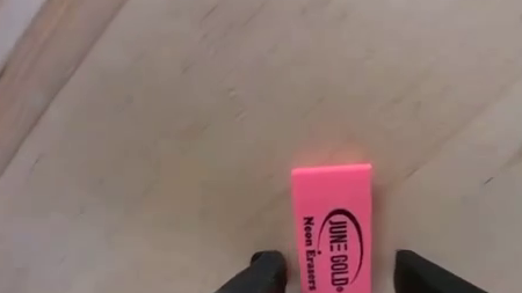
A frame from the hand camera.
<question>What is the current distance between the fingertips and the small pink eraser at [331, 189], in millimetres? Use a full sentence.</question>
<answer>The small pink eraser at [331, 189] sits 27 millimetres from the gripper's fingertips.</answer>
